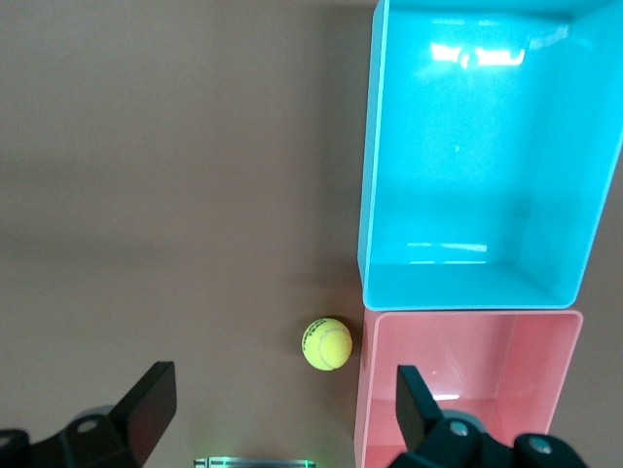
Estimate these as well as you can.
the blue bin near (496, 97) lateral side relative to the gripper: right
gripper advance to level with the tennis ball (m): 0.313
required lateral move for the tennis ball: right
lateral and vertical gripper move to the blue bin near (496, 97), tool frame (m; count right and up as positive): [0.228, 0.189]
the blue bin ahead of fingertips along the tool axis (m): 0.297
